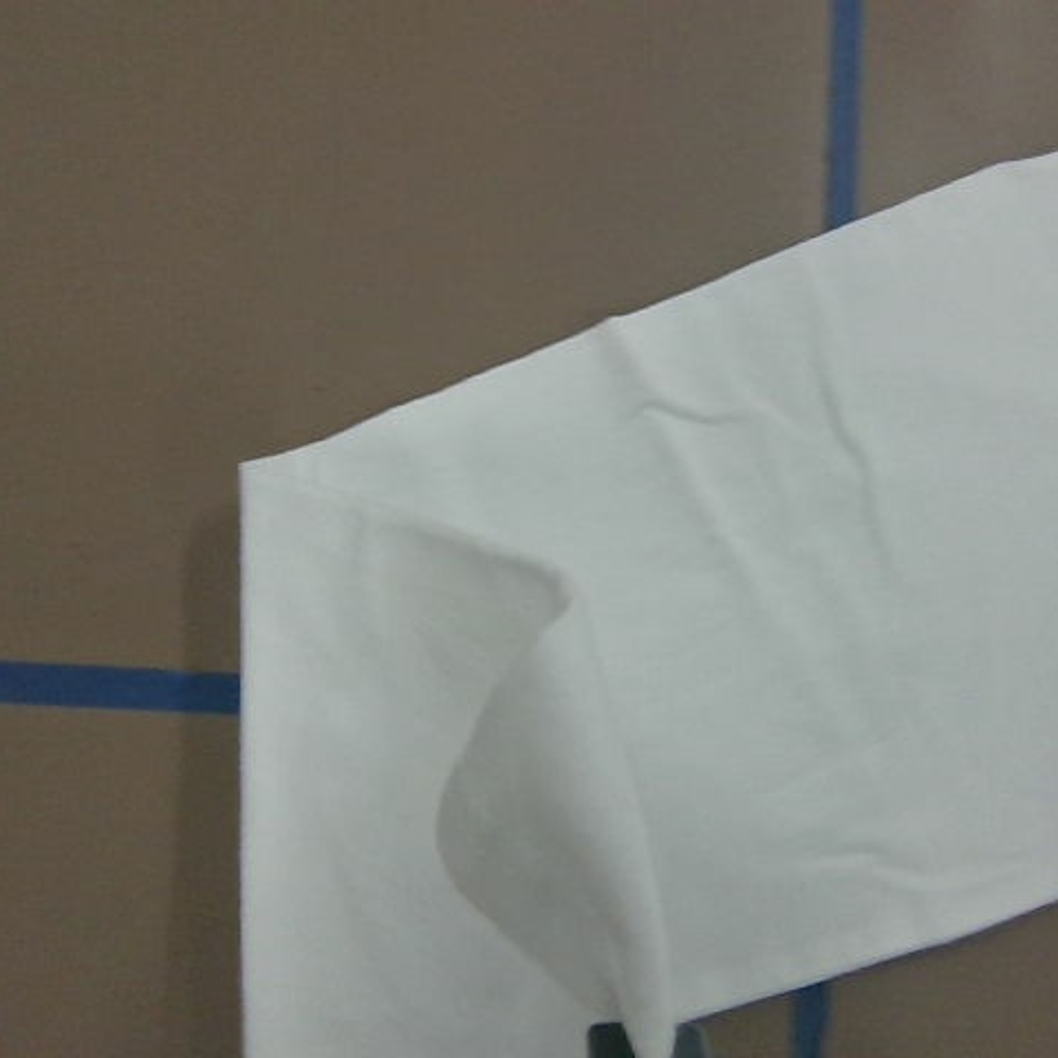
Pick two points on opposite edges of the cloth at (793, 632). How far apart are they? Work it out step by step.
Physical size ≈ 18.7 cm
Opposite edges: (674, 299), (907, 950)
Size in the image = √((907 - 674)² + (950 - 299)²) = 691 px
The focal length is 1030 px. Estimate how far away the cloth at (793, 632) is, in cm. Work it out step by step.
Distance from the camera = focal length × physical size / size in the image = 1030 × 18.7 / 691 = 27.9 cm
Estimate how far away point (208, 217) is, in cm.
27.3
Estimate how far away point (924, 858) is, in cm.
27.4
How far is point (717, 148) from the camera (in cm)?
30.3
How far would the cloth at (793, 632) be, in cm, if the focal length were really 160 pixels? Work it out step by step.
Distance from the camera = focal length × physical size / size in the image = 160 × 18.7 / 691 = 4.3 cm
